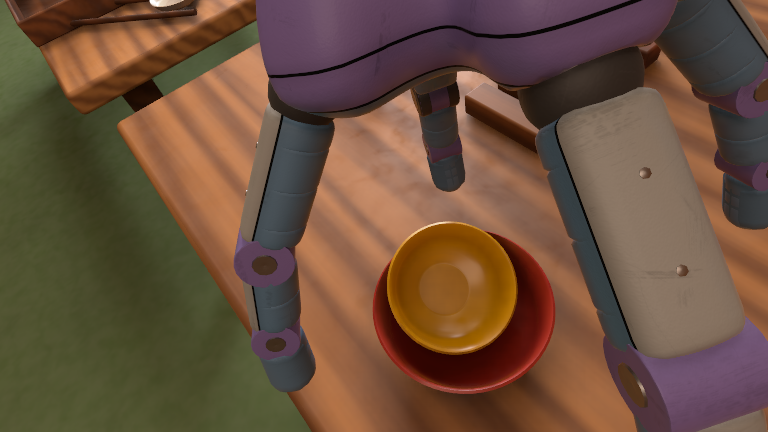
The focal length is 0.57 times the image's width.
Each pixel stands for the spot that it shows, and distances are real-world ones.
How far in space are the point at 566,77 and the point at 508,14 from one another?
1.6cm

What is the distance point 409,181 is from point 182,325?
45.19 inches

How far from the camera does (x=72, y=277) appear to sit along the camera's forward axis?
4.992 feet

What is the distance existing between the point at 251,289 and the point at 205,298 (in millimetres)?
1325

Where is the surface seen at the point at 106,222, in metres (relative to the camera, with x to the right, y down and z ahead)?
(-1.035, 0.024, 1.656)

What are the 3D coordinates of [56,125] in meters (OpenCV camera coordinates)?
(-1.569, -0.433, 2.128)

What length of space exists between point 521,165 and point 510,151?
0.021 m

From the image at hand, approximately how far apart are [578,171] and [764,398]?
0.052 metres

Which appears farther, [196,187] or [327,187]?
[196,187]

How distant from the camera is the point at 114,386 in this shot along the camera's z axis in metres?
1.246

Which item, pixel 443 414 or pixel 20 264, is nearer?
pixel 443 414

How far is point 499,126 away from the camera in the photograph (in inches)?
17.48

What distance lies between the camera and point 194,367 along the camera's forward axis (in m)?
1.237

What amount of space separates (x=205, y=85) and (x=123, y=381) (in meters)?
1.034

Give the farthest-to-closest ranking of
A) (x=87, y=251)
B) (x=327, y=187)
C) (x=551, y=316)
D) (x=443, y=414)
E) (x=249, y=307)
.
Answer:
(x=87, y=251) → (x=327, y=187) → (x=443, y=414) → (x=551, y=316) → (x=249, y=307)

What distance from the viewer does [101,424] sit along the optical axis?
1.186m

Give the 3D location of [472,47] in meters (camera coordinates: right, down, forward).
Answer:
(0.017, -0.033, 0.087)

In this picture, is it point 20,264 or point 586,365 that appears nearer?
point 586,365

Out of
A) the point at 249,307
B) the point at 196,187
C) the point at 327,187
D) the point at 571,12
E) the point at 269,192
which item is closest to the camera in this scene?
the point at 571,12

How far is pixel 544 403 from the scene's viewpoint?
0.295 metres

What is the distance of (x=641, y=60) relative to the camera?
8.2 centimetres

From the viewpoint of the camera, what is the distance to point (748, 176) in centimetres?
18.0

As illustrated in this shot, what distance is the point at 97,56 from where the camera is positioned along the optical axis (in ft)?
2.787
